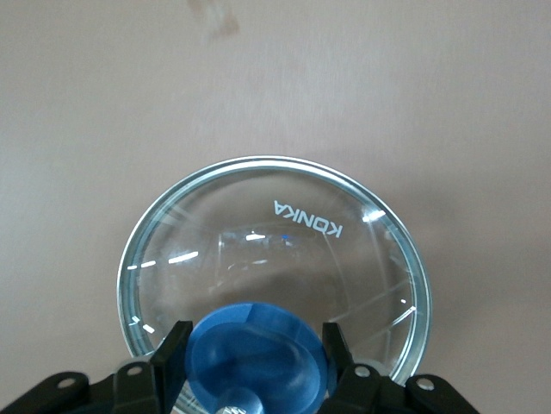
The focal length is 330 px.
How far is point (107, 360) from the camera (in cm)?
21.5
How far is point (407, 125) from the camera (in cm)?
18.3
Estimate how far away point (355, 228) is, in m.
0.176
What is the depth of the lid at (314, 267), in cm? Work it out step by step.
True size ≈ 16.0 cm
Opposite edges: (125, 247), (426, 279)
Size in pixels = √((426 - 125)² + (279 - 247)²) = 303 px
Distance = focal length × true size / size in pixels = 330 × 16.0 / 303 = 17.4 cm
